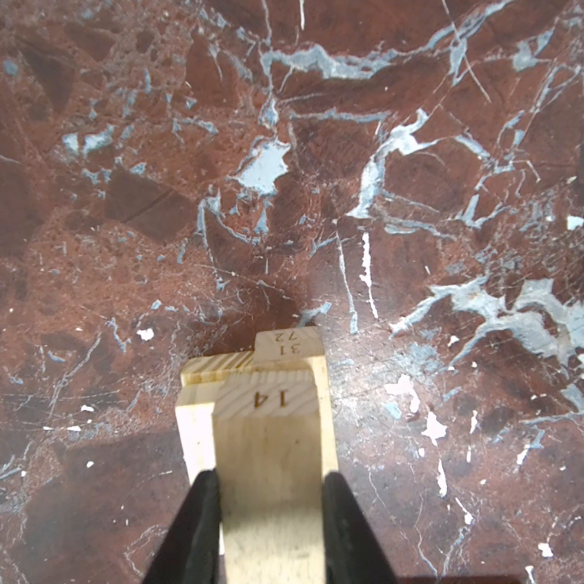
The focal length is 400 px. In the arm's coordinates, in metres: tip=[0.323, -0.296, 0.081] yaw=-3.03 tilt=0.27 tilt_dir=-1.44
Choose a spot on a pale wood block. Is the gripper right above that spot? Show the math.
Pale wood block: at (265, 411)
Spot straight below the gripper: (273, 501)
Offset right in the image ≈ -0.002 m
Offset up in the image ≈ 0.028 m
Image right, in the arm's axes = (cos(yaw), sin(yaw)) = (cos(-3.03), sin(-3.03)) = (-0.994, -0.111)
Image up, in the arm's axes = (-sin(yaw), cos(yaw)) = (0.111, -0.994)
Move = offset right · image right + offset up · image up = -0.002 · (-0.994, -0.111) + 0.028 · (0.111, -0.994) = (0.005, -0.028) m
New position = tip + move = (0.323, -0.296) + (0.005, -0.028) = (0.328, -0.324) m
Distance to move = √(0.005² + (-0.028)²) = 0.028 m
Lined up (within 0.02 m)? 0.028 ≥ 0.02, so no
